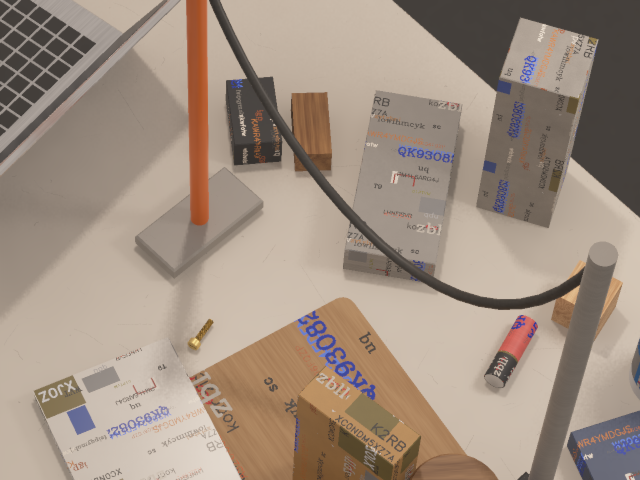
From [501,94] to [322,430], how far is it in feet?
1.15

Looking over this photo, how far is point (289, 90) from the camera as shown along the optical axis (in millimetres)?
2194

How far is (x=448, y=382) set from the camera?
2.03m

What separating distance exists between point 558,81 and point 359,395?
0.34 m

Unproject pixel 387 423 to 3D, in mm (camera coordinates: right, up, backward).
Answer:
(55, -149, -1818)

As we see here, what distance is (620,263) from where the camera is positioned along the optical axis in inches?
82.83

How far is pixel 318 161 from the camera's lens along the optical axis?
213.2 centimetres

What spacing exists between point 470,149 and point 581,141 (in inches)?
39.17

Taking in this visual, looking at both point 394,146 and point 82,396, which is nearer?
point 82,396

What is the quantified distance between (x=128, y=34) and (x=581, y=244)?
18.41 inches

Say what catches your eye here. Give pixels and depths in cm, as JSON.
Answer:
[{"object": "battery", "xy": [511, 351], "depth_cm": 202.5}]

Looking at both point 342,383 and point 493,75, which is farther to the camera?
point 493,75

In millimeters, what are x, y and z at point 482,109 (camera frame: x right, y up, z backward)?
(159, 128, -2191)

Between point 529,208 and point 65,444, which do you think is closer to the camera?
point 65,444

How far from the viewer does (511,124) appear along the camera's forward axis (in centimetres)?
200.3

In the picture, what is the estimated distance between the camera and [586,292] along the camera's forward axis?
160.4 cm

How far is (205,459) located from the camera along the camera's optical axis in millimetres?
1965

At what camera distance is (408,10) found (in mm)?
3245
